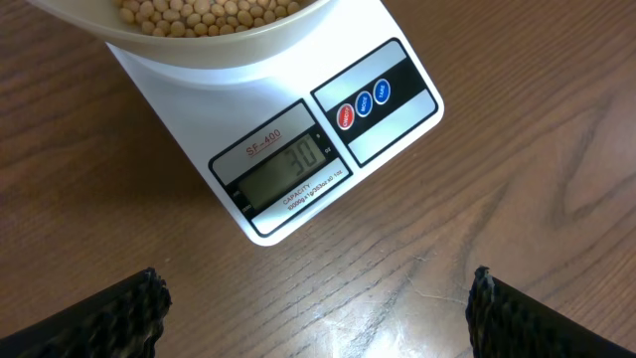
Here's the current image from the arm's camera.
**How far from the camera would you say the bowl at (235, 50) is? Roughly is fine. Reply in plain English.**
5 inches or so.

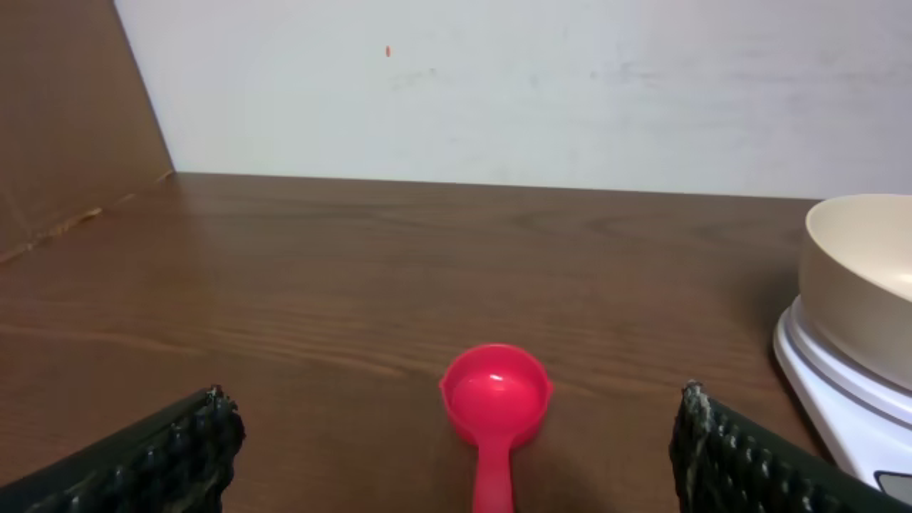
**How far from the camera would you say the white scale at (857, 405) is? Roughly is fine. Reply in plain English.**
10 inches or so.

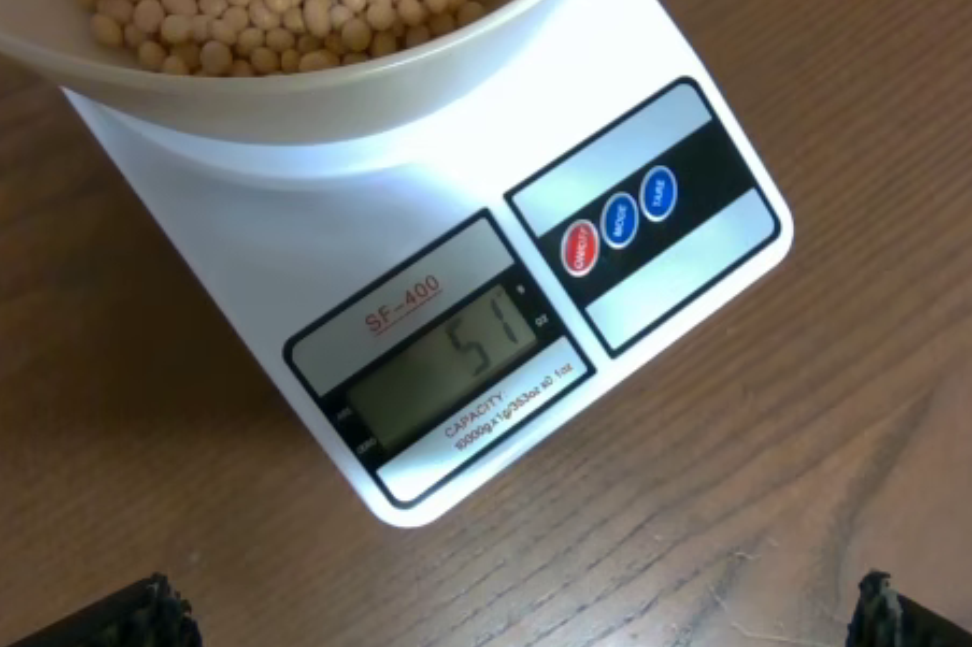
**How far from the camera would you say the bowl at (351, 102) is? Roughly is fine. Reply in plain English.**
5 inches or so.

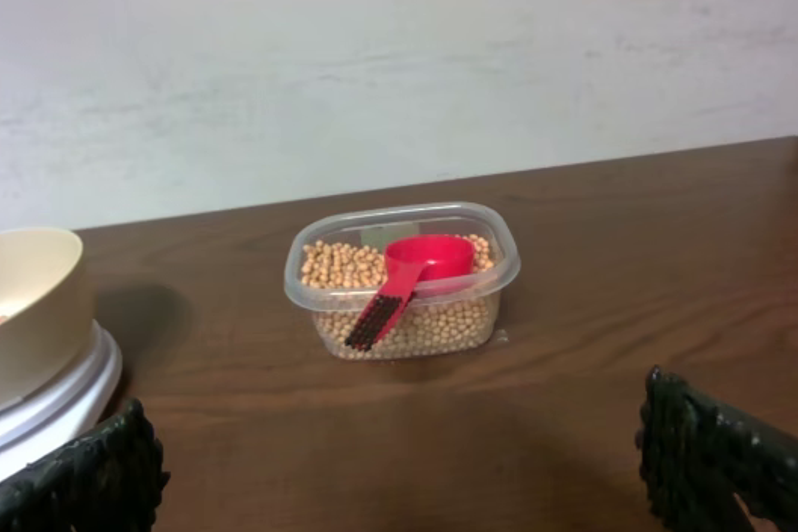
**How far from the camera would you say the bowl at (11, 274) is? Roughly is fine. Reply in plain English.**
15 inches or so.

